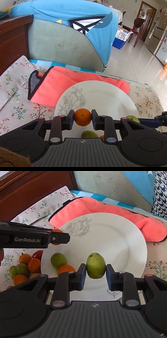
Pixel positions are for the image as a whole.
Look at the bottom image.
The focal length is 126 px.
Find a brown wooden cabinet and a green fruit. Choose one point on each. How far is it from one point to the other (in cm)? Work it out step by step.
Brown wooden cabinet: at (26, 179), depth ≈ 33.4 cm
Green fruit: at (96, 267), depth ≈ 13.4 cm
Offset in the image plane ≈ 31.5 cm
Depth offset = 33.4 - 13.4 = 20.0 cm
Straight-line distance = √(offset in the image plane² + depth offset²) = √(31.5² + 20.0²) = 37.3 cm
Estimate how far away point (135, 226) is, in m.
0.238
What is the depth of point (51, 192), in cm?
42.5
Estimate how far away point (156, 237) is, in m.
0.227
